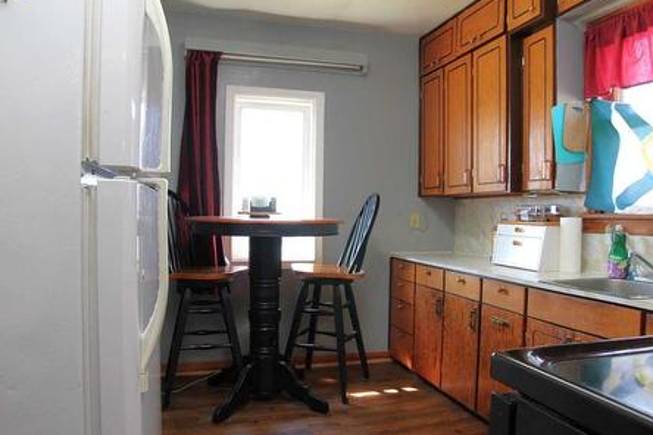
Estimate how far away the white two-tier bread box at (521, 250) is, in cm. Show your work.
Edge pixels: (491, 247), (559, 247)
Physical size ≈ 35.2 cm
Size in the image = 559 − 491 = 68 px
Focal length ≈ 490 px
Distance = focal length × physical size ÷ size in the image = 490 × 35.2 ÷ 68 = 253.6 cm
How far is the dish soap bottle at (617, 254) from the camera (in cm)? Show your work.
Edge pixels: (620, 224), (617, 278)
Physical size ≈ 25.1 cm
Size in the image = √((620 − 617)² + (278 − 224)²) = 54 px
Distance = focal length × physical size ÷ size in the image = 490 × 25.1 ÷ 54 = 227.8 cm
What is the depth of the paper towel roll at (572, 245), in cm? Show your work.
Edge pixels: (571, 216), (570, 274)
Physical size ≈ 29.6 cm
Size in the image = √((571 − 570)² + (274 − 216)²) = 58 px
Distance = focal length × physical size ÷ size in the image = 490 × 29.6 ÷ 58 = 250.1 cm
